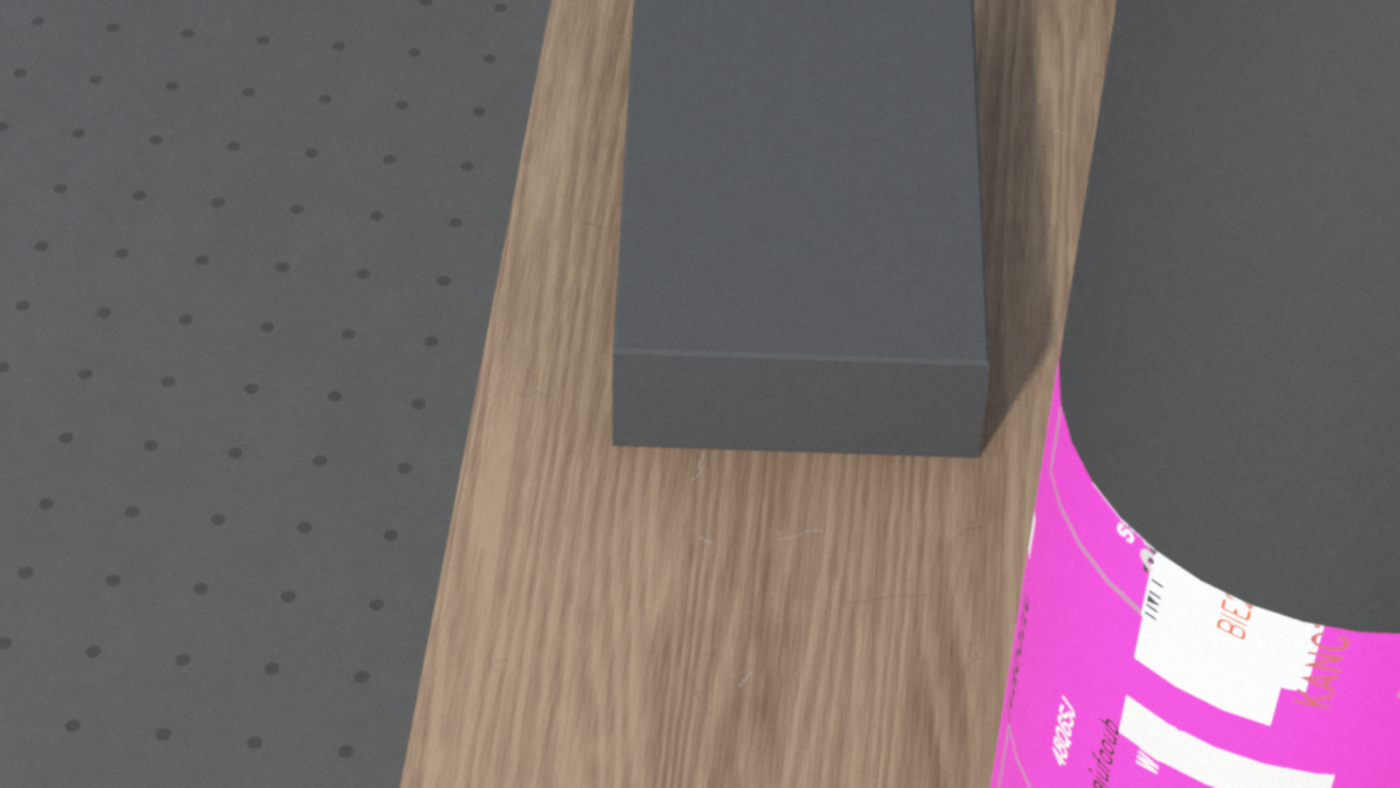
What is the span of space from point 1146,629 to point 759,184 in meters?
0.229

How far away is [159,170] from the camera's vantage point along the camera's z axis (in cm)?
192.7

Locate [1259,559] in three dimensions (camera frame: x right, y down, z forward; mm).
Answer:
(77, 23, 436)

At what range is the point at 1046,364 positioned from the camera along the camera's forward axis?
2.232ft

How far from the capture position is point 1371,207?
0.384 m

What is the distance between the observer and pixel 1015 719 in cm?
52.2

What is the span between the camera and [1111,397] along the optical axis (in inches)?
17.42

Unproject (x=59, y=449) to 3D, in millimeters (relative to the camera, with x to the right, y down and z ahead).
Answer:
(-359, 31, 1781)

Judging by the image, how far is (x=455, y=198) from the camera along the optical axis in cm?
191.7

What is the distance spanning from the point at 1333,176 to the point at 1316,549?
0.066 meters

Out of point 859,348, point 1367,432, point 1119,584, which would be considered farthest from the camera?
point 859,348

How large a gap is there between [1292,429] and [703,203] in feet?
0.876

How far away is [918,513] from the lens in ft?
2.141

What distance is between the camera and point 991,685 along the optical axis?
0.624m

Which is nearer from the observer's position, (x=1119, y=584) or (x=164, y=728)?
(x=1119, y=584)

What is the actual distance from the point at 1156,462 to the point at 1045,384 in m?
0.238

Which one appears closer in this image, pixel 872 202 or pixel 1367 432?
pixel 1367 432

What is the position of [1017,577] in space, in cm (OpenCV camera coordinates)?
(6.4, 3.7, 64.2)

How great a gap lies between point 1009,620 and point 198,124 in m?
1.386

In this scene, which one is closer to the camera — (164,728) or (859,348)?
(859,348)

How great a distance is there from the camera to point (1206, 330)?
1.358ft

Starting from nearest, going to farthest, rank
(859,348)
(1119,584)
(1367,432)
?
(1367,432) → (1119,584) → (859,348)

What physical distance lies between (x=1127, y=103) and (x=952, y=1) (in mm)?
302
